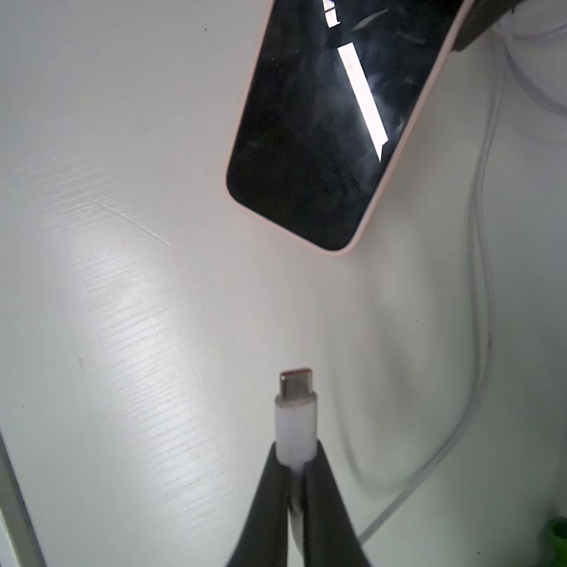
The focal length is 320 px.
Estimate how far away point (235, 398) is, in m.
0.19
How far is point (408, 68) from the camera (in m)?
0.12
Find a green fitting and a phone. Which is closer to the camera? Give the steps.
Green fitting: at (566, 536), depth ≈ 19.2 cm
Phone: at (349, 57), depth ≈ 12.0 cm
Comparison: 12.0 < 19.2
Closer: phone
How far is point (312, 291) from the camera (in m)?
0.19
